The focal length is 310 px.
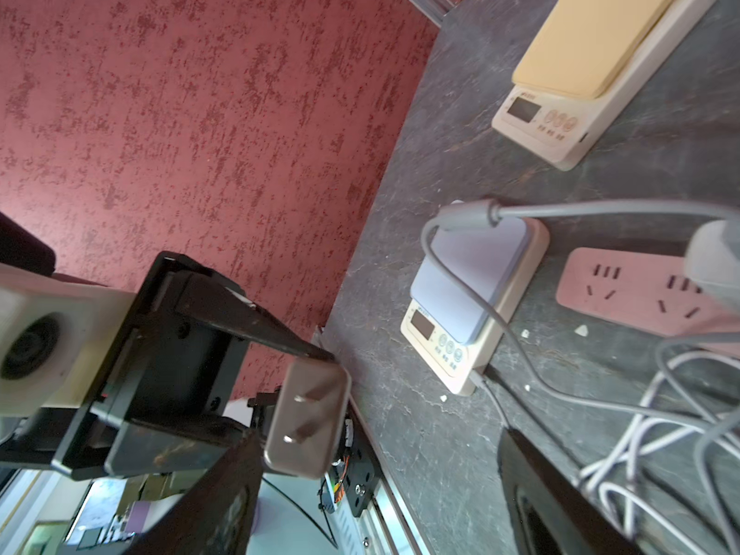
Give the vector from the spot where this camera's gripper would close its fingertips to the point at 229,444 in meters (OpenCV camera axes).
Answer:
(-0.067, 0.022, 0.049)

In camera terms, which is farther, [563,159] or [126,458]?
[563,159]

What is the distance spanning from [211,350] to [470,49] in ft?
1.908

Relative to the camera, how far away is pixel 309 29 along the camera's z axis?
1.977 feet

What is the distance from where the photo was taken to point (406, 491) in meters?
0.354

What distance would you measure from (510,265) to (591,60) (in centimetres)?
17.8

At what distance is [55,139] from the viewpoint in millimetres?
508

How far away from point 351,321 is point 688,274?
515mm

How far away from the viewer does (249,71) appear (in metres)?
0.583

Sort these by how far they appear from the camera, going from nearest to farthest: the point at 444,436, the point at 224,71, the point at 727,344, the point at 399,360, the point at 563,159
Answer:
the point at 727,344
the point at 563,159
the point at 444,436
the point at 399,360
the point at 224,71

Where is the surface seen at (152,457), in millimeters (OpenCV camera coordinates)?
(-92, 72, 136)

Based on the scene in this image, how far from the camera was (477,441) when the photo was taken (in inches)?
11.57

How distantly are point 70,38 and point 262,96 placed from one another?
0.283 metres

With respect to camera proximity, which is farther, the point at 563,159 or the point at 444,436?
the point at 444,436

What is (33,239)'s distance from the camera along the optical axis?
16.3 centimetres

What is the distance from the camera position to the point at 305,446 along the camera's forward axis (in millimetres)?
123

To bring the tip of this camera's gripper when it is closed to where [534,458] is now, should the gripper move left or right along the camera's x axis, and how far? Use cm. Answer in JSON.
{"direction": "right", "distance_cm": 4.1}

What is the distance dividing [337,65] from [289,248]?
1.210 ft

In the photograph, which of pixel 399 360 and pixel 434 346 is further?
pixel 399 360

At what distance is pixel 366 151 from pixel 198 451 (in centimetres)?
66.4

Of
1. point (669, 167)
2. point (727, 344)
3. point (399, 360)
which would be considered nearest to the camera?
point (727, 344)

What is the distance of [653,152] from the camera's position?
233 mm

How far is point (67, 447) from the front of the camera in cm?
13.9

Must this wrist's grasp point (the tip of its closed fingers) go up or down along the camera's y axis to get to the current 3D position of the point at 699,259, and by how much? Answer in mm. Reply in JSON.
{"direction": "up", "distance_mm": 56}

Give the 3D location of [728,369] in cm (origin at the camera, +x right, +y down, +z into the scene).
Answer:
(19.9, 4.8, 16.9)

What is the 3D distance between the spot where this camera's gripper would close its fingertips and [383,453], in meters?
0.354

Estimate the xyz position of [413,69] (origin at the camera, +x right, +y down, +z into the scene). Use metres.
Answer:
(0.099, -0.441, 0.699)
